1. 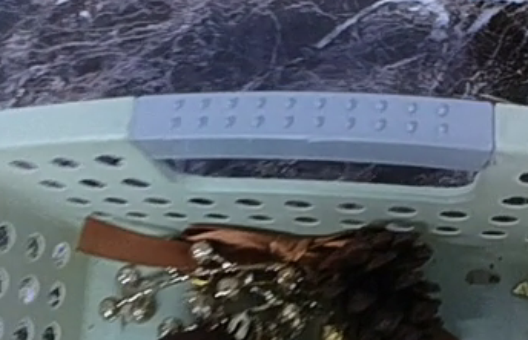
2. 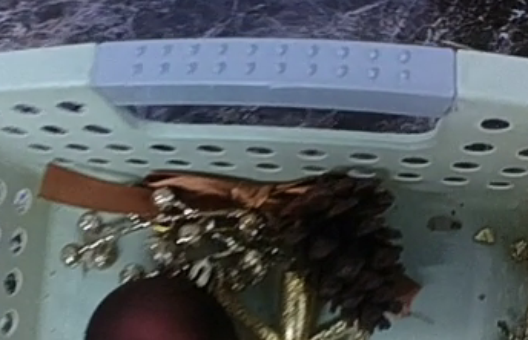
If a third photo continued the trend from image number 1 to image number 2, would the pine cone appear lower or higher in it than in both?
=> higher
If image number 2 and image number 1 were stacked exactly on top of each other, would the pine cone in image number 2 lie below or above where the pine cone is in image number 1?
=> above
